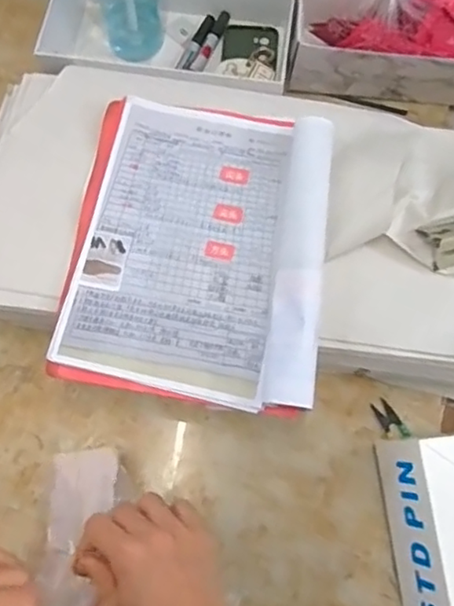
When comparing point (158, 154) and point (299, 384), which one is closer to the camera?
point (299, 384)

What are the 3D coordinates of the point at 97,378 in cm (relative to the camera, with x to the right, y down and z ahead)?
(-12.8, 7.3, 59.4)

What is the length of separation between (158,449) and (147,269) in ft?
0.674

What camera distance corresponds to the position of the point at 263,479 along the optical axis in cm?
68.1

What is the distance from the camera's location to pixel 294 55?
756 mm

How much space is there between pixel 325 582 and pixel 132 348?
0.316 m

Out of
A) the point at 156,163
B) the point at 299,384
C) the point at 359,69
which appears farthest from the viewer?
the point at 359,69

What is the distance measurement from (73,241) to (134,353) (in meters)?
0.134

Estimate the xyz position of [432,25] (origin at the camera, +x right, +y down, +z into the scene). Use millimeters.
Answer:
(259, -350, 747)

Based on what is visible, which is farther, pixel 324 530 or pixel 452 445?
pixel 324 530

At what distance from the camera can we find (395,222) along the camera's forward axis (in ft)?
2.085

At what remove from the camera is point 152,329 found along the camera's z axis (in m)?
0.602

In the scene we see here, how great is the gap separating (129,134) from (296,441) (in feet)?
1.274

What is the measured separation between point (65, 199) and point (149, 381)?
0.698ft

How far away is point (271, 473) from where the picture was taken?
0.684 meters

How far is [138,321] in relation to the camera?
1.980ft

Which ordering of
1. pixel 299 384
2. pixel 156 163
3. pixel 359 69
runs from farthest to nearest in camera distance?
pixel 359 69 → pixel 156 163 → pixel 299 384

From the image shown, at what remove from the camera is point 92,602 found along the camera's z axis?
0.425 m

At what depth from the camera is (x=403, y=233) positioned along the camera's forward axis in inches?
24.99

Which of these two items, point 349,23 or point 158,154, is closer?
point 158,154

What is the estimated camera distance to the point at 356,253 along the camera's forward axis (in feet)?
2.116

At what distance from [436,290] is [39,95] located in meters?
0.492

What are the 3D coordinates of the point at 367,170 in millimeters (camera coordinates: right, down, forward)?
(142, -134, 606)
